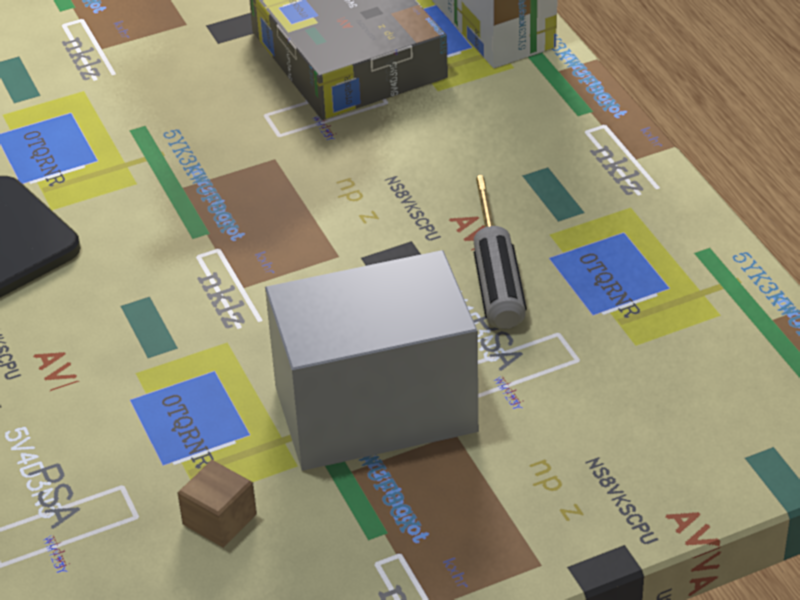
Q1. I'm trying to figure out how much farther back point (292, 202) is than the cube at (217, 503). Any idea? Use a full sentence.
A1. Point (292, 202) is more remote from the camera than the cube at (217, 503) by 16.2 centimeters.

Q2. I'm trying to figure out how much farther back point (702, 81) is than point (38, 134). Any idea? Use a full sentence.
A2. Point (702, 81) is more remote from the camera than point (38, 134) by 131.1 centimeters.

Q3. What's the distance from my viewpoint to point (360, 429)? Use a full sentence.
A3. The picture puts point (360, 429) at a depth of 84.3 centimeters.

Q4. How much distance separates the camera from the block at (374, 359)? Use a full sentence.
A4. The depth of the block at (374, 359) is 81.8 centimeters.

